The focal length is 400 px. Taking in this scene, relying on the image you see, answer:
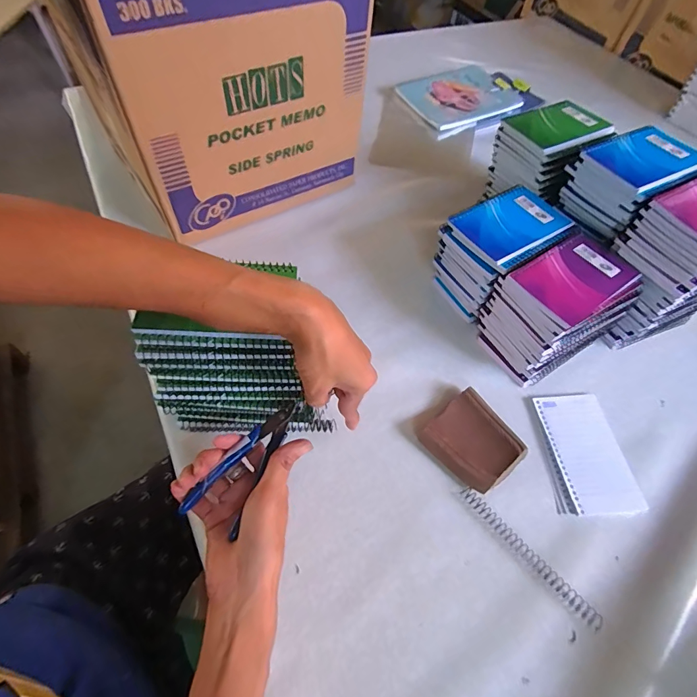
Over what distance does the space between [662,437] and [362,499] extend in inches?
13.98

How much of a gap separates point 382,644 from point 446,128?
81.1cm

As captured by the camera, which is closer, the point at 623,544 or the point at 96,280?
the point at 96,280

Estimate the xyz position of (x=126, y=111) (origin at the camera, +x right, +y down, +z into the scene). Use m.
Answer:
(-0.221, -0.236, 0.395)

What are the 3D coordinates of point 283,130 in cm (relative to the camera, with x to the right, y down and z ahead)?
(-8.3, -27.9, 51.0)

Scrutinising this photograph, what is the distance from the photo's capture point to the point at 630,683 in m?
0.326

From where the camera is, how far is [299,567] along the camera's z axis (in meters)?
0.356

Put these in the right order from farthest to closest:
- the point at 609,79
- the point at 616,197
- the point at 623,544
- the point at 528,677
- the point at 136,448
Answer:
the point at 136,448
the point at 609,79
the point at 616,197
the point at 623,544
the point at 528,677

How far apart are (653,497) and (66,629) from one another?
1.960 feet

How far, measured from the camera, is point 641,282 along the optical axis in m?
0.432

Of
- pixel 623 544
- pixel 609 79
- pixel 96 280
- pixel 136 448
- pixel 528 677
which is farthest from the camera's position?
pixel 136 448

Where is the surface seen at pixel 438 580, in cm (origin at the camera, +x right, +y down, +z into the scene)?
(8.2, 21.2, 36.2)

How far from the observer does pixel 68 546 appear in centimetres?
47.0

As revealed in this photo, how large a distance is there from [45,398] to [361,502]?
51.62 inches

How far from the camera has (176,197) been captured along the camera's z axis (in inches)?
19.39

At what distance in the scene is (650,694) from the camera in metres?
0.322

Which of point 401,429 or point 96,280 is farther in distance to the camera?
point 401,429

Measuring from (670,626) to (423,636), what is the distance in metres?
0.219

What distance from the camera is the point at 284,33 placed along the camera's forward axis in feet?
1.395

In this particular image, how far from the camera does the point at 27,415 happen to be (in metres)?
1.224

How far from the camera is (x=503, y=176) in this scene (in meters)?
0.571

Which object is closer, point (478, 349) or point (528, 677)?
point (528, 677)

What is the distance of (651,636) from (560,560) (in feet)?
0.278
